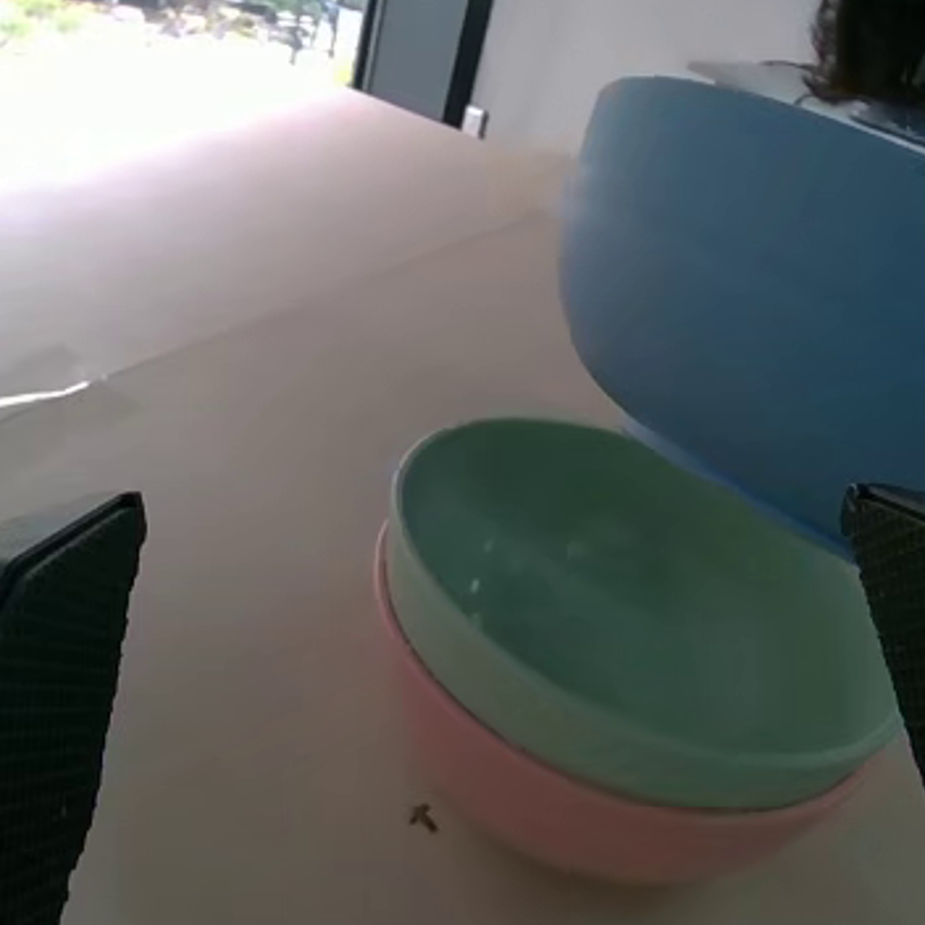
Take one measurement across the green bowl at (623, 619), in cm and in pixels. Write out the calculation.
Actual span ≈ 12.2 cm
Opposite edges: (393, 497), (873, 752)
Apparent span = √((873 - 393)² + (752 - 497)²) = 544 px
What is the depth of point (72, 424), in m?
0.38
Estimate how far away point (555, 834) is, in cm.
22.6
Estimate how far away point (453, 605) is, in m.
0.22
